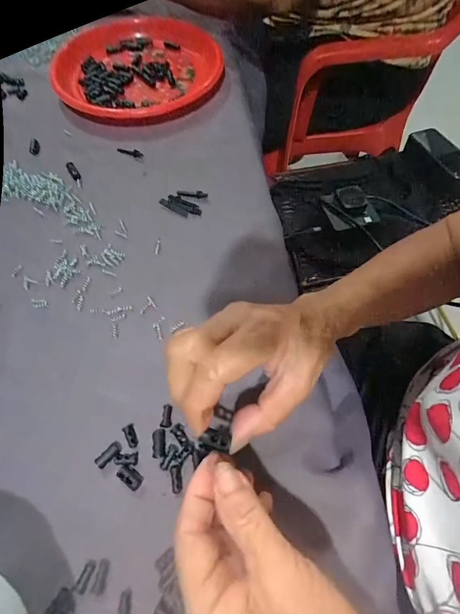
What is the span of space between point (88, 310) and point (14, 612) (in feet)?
0.701

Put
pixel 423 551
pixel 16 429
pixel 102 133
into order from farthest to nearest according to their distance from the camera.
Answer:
pixel 102 133 → pixel 16 429 → pixel 423 551

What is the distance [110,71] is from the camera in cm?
48.9

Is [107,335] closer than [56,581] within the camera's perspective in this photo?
No

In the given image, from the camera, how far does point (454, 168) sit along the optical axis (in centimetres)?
58.3

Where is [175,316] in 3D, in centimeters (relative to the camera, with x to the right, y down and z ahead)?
(-4.9, 0.9, 32.7)

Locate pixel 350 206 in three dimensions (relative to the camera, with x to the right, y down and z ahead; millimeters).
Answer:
(184, -153, 551)

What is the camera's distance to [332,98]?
0.649 metres

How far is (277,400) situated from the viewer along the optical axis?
215 mm

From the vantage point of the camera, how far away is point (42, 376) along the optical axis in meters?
0.308

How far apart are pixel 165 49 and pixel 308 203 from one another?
0.303 meters

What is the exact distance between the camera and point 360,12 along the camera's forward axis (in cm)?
54.5

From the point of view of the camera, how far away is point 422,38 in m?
0.549

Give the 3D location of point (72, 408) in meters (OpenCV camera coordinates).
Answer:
(-0.130, 0.084, 0.298)

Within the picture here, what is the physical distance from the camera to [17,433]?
0.940 ft

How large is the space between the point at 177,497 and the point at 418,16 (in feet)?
2.353

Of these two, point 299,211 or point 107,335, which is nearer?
point 107,335

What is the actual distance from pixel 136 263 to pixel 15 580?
0.255m

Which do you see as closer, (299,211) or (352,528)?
(352,528)

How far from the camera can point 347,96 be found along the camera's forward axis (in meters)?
0.649

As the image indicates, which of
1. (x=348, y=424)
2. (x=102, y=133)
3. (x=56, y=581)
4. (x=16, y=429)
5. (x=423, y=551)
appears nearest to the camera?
(x=56, y=581)

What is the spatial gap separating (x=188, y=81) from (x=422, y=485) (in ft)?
1.740

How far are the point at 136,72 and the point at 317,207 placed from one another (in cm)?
31.9
